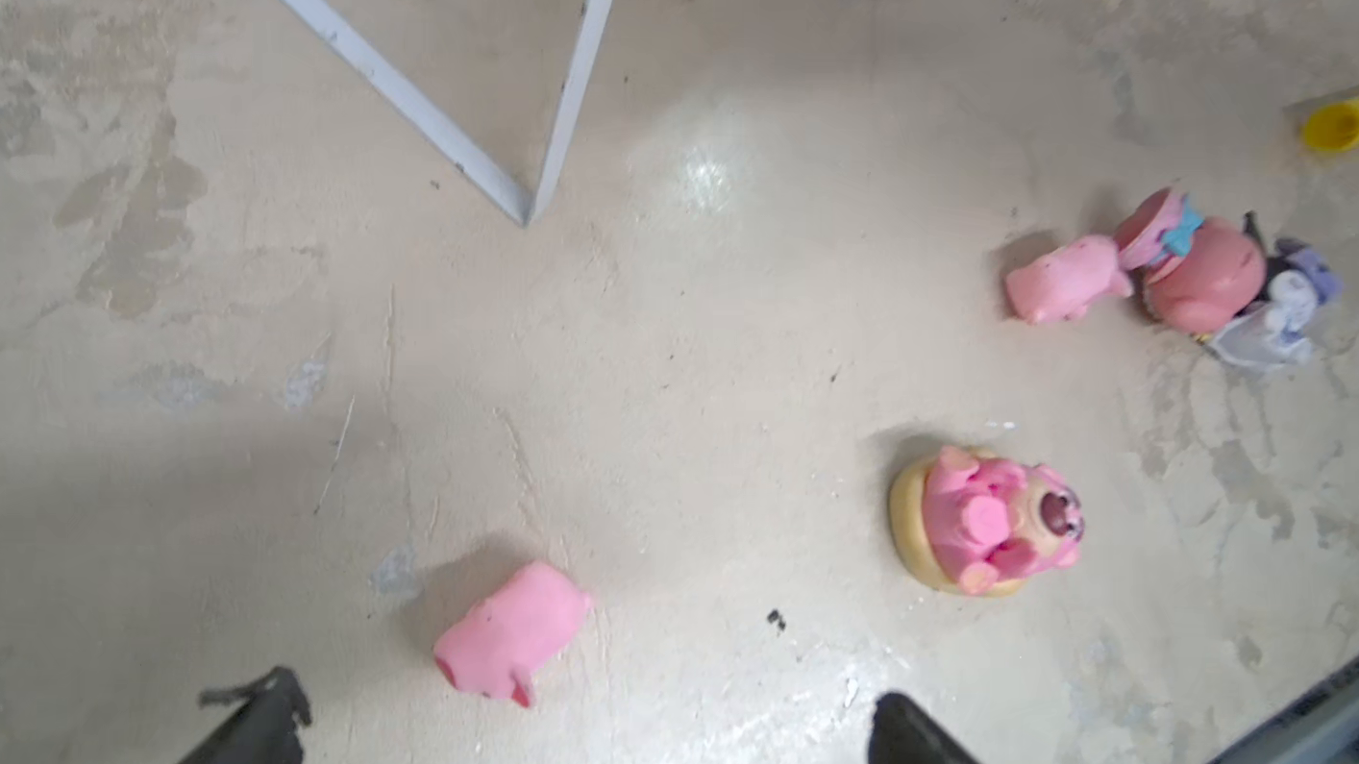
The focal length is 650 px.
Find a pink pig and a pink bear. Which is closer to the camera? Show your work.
Pink pig: at (511, 631), depth: about 19.2 cm
Pink bear: at (987, 521), depth: about 22.9 cm
Depths: 19.2 < 22.9
Answer: pink pig
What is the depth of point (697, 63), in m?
0.29
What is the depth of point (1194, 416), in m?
0.30
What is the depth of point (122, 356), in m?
0.22
